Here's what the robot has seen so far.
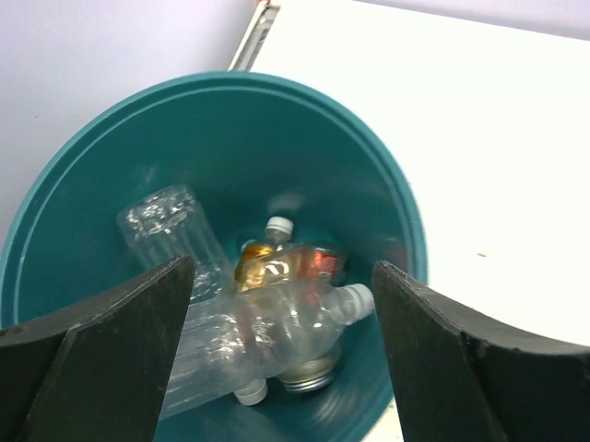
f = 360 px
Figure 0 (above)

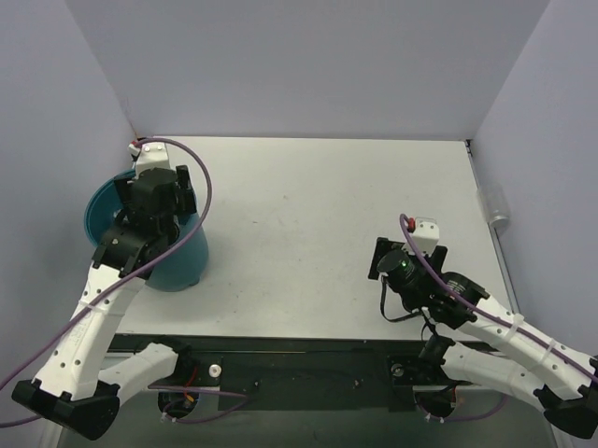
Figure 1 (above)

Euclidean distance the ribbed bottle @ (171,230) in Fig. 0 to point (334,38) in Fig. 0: 0.45 metres
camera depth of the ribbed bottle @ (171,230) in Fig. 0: 0.28 metres
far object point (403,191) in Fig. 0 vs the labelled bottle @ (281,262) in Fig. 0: the labelled bottle @ (281,262) in Fig. 0
